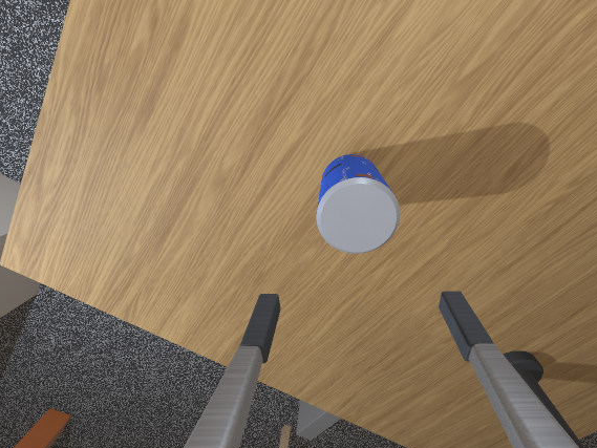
What's the lateral misalignment of the point at (382, 48) relative to the jaws, in centimeters?
Answer:
Something like 3.5 cm right.
How far is the point at (514, 219) laterally from where the fingertips are, in centimeters?
Answer:
For the point at (514, 219): 23.0 cm right.
What's the depth to the can, in centimeters?
Answer:
21.2 cm or so.
Does the hand have to go higher or lower in its camera image to point at the can?
Answer:
Go up.
vertical gripper-frame offset to the point at (382, 48), in centimeters?
Answer:
The point at (382, 48) is 14.1 cm up.
